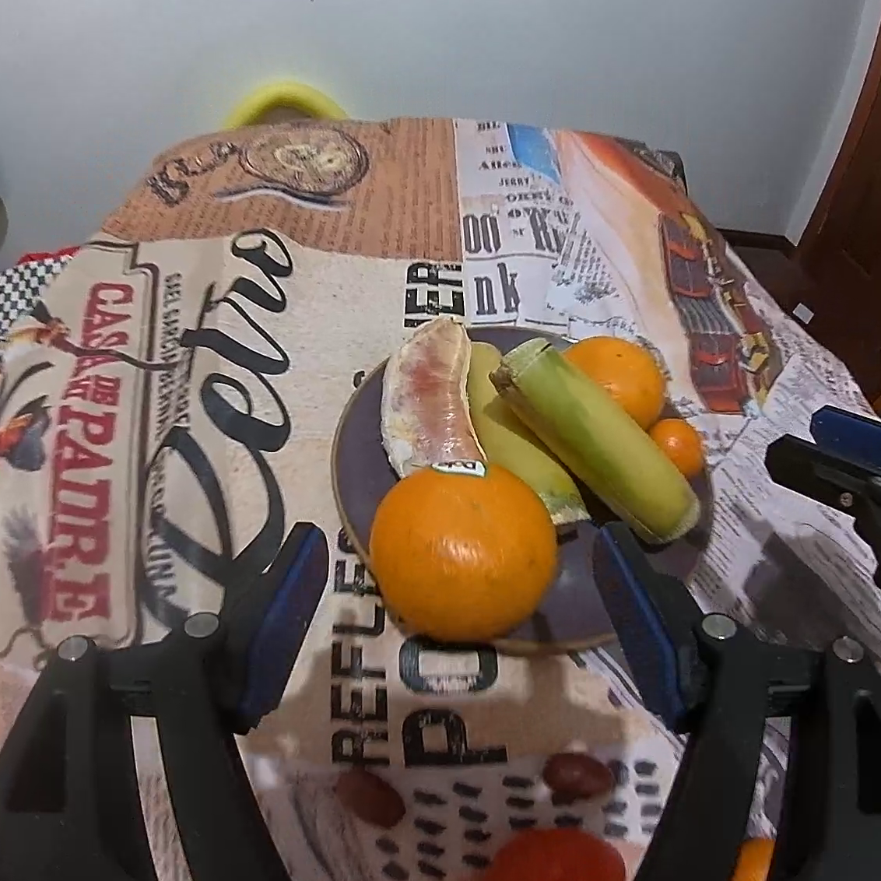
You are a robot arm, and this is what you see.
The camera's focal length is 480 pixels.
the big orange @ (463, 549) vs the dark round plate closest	the big orange
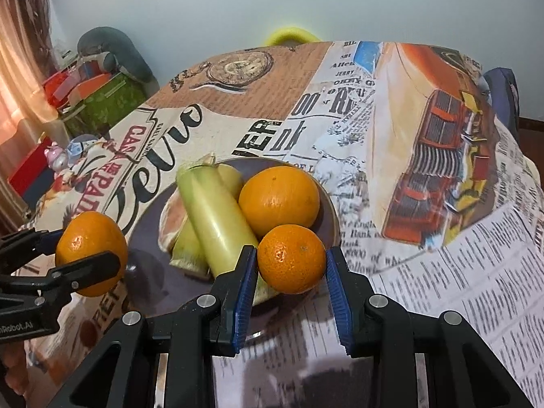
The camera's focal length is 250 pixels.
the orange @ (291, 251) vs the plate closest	the orange
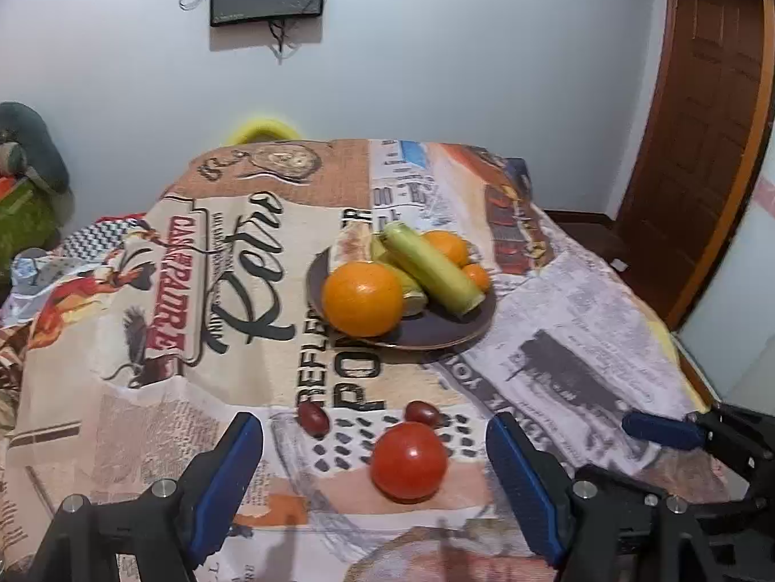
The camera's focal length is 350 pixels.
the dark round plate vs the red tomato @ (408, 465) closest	the red tomato
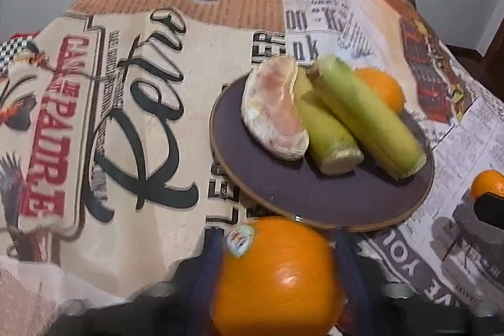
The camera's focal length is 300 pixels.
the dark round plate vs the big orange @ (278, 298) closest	the big orange
